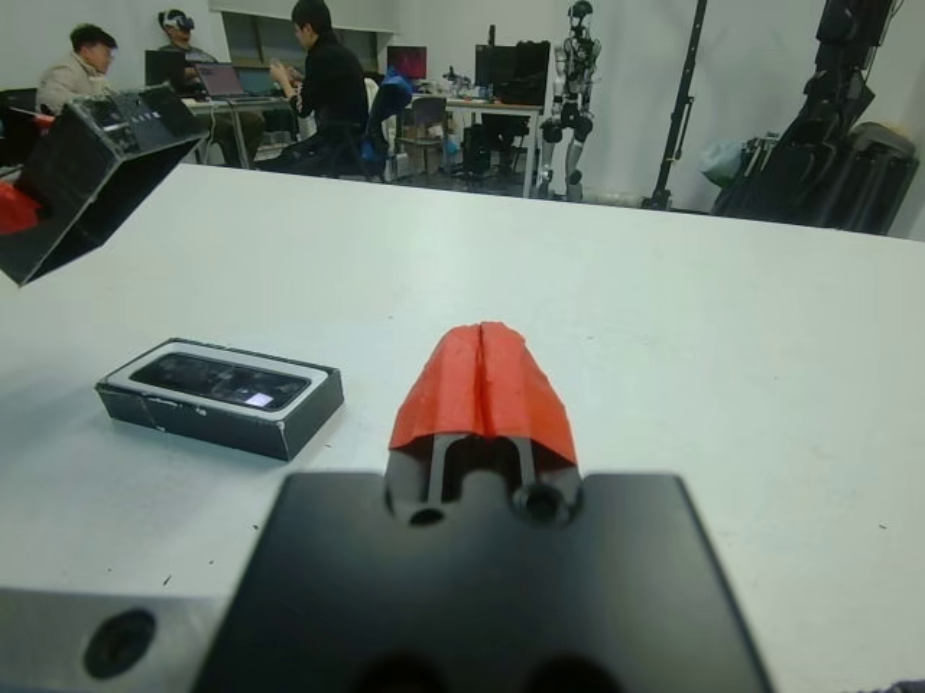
Input: From the image, estimate how long the small shallow black box really is. Reply in plain English.
Output: About 106 mm.
